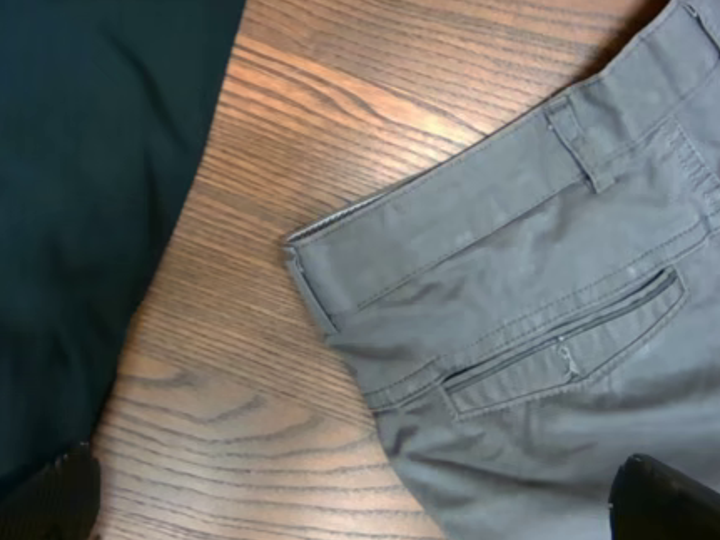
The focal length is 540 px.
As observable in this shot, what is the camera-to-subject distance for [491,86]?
0.867ft

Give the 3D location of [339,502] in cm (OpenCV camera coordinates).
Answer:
(-1.0, 12.1, 28.0)

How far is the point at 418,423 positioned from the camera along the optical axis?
0.278 m

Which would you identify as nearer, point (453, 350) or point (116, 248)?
point (116, 248)

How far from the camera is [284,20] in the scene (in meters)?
0.256

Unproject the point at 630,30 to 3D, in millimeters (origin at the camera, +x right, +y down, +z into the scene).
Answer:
(132, -116, 265)

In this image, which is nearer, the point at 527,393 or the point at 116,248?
the point at 116,248

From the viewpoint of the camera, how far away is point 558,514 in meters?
0.285

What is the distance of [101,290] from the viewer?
235 millimetres

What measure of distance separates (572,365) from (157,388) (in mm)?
211

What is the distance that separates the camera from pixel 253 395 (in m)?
0.272

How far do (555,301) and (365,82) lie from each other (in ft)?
0.473

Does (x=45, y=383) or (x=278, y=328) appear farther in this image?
(x=278, y=328)

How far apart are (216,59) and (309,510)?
22.7 cm

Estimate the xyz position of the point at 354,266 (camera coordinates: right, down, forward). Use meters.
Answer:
(-0.002, -0.002, 0.268)

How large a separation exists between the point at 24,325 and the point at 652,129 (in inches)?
12.11

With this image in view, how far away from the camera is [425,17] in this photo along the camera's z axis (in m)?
0.259

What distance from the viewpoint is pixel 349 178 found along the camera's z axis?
10.42 inches

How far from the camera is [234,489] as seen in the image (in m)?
0.277

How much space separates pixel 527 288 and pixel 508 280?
11 mm

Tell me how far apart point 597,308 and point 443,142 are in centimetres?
11.5
